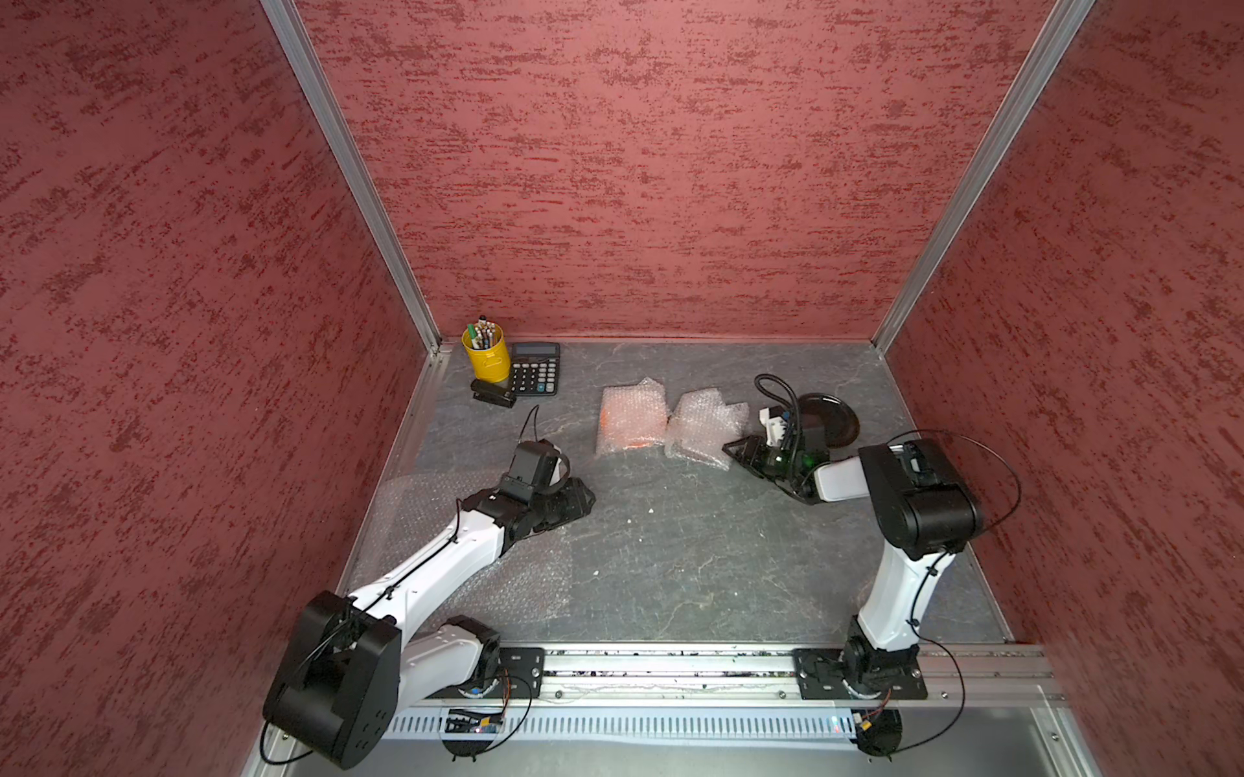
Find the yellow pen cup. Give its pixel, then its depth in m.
(486, 347), 1.052 m
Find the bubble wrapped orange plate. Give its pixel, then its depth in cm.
(632, 423), 102.4 cm
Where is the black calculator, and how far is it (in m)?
(534, 368), 1.143 m
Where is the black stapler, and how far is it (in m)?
(494, 393), 1.088 m
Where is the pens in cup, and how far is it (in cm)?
(482, 335), 101.2 cm
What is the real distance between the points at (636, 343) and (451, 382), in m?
0.474
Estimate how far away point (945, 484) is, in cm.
54.9
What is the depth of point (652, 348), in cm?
122.5
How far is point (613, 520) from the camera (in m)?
0.922
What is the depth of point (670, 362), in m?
1.194
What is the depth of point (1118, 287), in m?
0.656
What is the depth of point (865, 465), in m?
0.590
